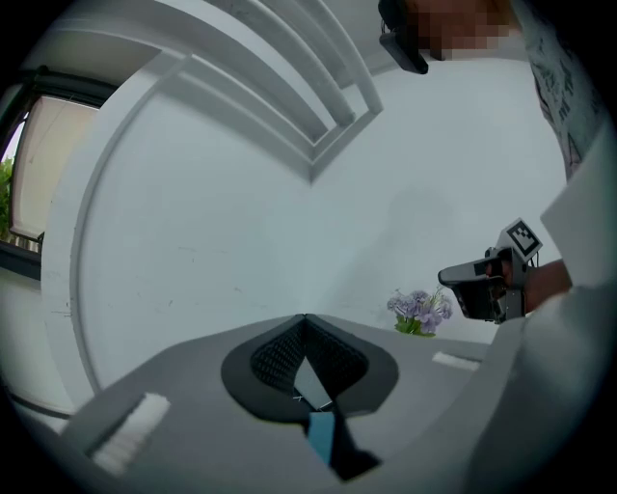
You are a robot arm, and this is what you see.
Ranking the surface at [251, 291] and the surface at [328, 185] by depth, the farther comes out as the surface at [328, 185].
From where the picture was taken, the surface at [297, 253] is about 80 cm away.
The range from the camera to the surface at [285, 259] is 73 cm.
